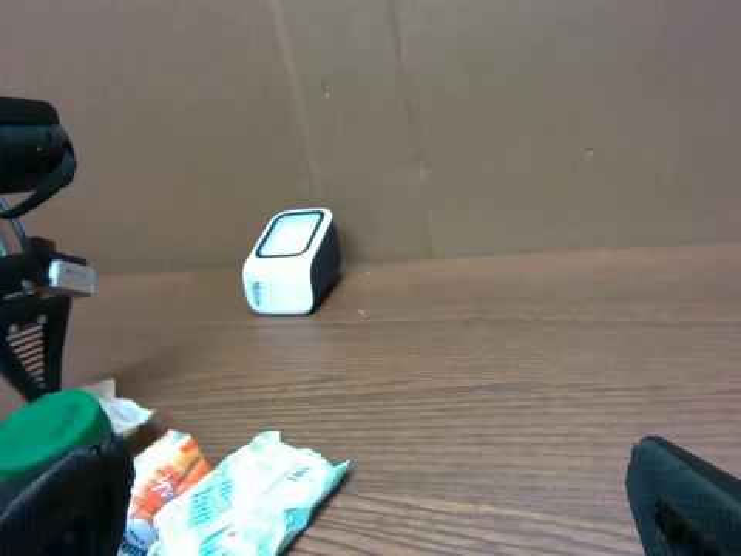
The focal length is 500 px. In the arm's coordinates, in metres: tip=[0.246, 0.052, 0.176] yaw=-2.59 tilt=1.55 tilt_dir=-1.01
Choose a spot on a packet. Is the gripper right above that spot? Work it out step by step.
Packet: at (243, 511)
Where the gripper would land: below the image
Gap right in the image ≈ -0.122 m
Gap up in the image ≈ 0.138 m
Image right, in the arm's axes = (cos(yaw), sin(yaw)) = (cos(-2.59), sin(-2.59)) = (-0.852, -0.524)
Image up, in the arm's axes = (-sin(yaw), cos(yaw)) = (0.524, -0.852)
Move = gap right * image right + gap up * image up = -0.122 * (-0.852, -0.524) + 0.138 * (0.524, -0.852) = (0.176, -0.054) m
Goal = tip + move = (0.246, 0.052) + (0.176, -0.054) = (0.422, -0.002) m
Distance to move = sqrt(0.176^2 + (-0.054)^2) = 0.184 m
Lined up (within 0.02 m)? 0.184 >= 0.02, so no
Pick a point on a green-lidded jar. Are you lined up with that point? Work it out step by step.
Green-lidded jar: at (60, 423)
Where the gripper would land: below the image
Gap right in the image ≈ -0.230 m
Gap up in the image ≈ 0.168 m
Image right, in the arm's axes = (cos(yaw), sin(yaw)) = (cos(-2.59), sin(-2.59)) = (-0.852, -0.524)
Image up, in the arm's axes = (-sin(yaw), cos(yaw)) = (0.524, -0.852)
Move = gap right * image right + gap up * image up = -0.230 * (-0.852, -0.524) + 0.168 * (0.524, -0.852) = (0.284, -0.023) m
Goal = tip + move = (0.246, 0.052) + (0.284, -0.023) = (0.530, 0.029) m
Distance to move = sqrt(0.284^2 + (-0.023)^2) = 0.285 m
Lined up (within 0.02 m)? 0.285 >= 0.02, so no
